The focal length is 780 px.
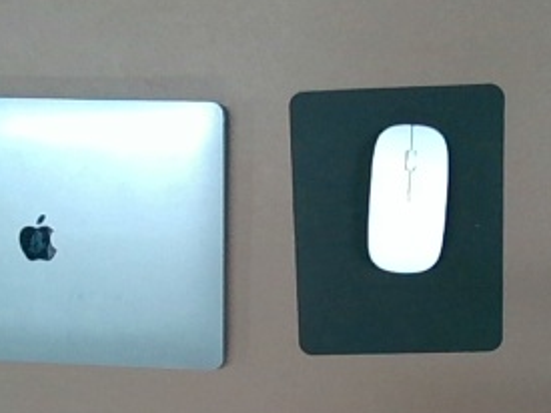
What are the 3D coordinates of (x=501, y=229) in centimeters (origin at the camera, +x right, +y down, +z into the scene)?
(17.8, 1.8, 60.5)

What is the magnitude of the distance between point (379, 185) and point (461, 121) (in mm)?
81

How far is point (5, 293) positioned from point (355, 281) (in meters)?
0.285

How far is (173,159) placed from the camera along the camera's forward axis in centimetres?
61.9

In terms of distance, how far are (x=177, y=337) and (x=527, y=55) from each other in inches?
13.79

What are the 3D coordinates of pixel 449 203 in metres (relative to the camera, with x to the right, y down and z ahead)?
(0.137, -0.002, 0.608)

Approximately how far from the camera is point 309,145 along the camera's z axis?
617mm

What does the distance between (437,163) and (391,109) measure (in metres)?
0.055

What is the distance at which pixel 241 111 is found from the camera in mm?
622

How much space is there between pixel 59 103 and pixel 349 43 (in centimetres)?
22.8

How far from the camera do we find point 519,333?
0.609 metres

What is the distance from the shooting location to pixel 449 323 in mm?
613

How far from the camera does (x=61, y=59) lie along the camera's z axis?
634 millimetres

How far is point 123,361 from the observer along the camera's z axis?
25.04 inches

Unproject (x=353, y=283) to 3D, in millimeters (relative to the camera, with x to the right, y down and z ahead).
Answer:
(63, 62, 619)

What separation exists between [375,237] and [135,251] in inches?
7.50

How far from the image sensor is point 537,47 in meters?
0.596

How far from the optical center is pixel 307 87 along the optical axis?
2.019 feet
